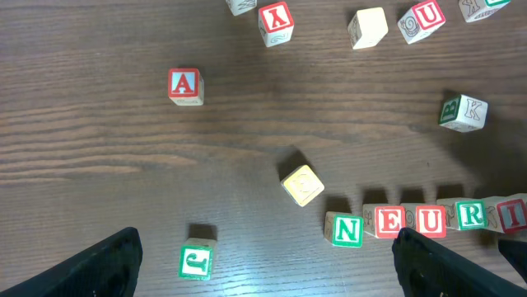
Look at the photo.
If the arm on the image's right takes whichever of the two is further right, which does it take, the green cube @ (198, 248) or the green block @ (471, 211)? the green block
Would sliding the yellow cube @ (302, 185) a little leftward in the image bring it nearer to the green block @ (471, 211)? no
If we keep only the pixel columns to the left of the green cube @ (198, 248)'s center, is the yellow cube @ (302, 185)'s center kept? no
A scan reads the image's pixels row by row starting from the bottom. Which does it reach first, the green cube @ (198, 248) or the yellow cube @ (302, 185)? the green cube
